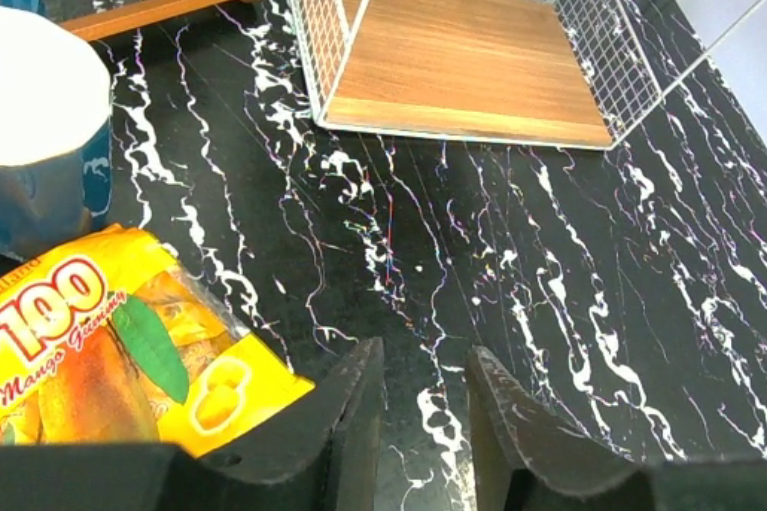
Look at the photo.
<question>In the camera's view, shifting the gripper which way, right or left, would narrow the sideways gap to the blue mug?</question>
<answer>Left.</answer>
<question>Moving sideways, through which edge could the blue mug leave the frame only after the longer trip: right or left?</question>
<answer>Right.</answer>
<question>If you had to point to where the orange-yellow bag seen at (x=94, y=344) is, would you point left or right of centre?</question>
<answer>Left.</answer>
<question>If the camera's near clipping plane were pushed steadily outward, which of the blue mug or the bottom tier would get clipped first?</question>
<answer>The blue mug.</answer>
